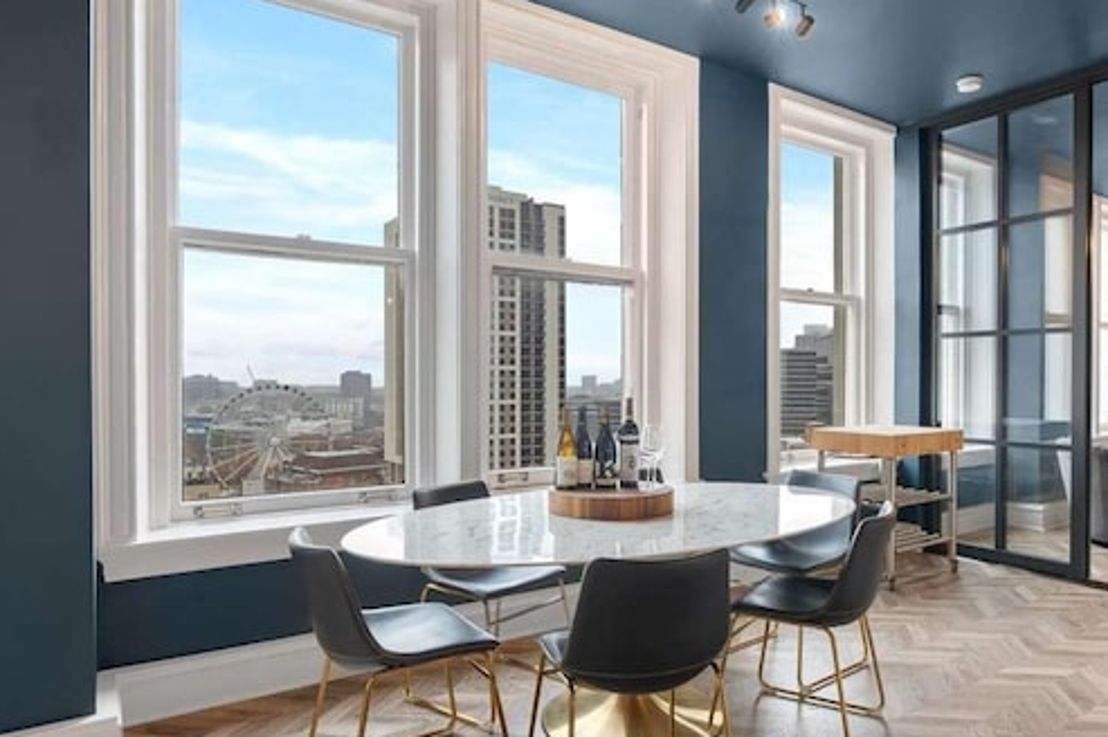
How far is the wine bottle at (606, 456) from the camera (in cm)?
291.1
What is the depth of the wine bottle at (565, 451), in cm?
274.8
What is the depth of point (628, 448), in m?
2.768
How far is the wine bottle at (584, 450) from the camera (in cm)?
278.9
